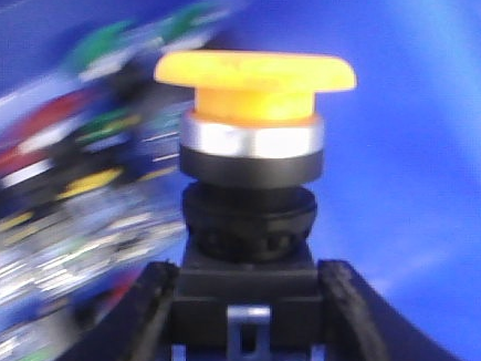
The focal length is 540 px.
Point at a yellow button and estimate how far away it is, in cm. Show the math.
Pixel: (244, 88)
Endpoints: (253, 124), (256, 52)
Apparent span = sqrt((256 - 253)**2 + (124 - 52)**2) = 72 px
Physical span ~ 1.3 cm
Distance from the camera = focal length * physical span / apparent span = 540 * 1.3 / 72 = 9.8 cm
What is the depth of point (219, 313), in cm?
10.5
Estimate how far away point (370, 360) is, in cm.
8.1
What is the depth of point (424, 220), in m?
0.23
